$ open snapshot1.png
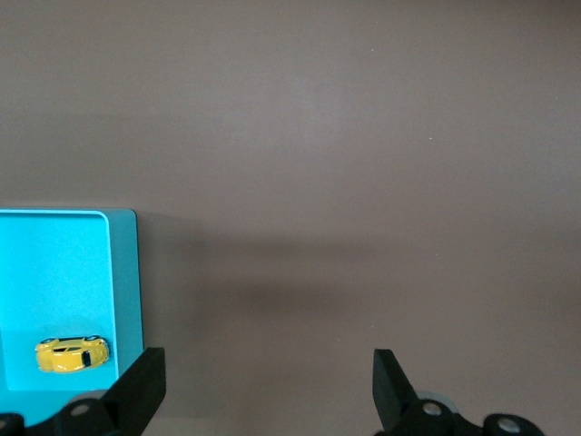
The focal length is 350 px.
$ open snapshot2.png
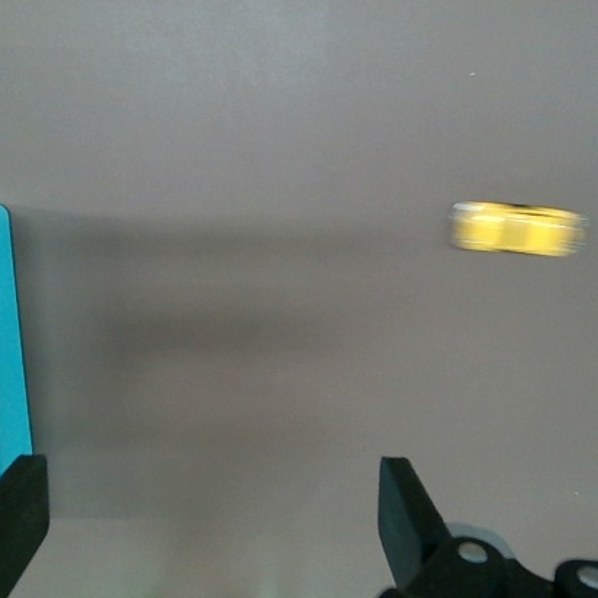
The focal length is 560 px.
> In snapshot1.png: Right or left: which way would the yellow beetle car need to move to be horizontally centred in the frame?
right
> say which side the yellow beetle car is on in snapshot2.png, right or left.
right
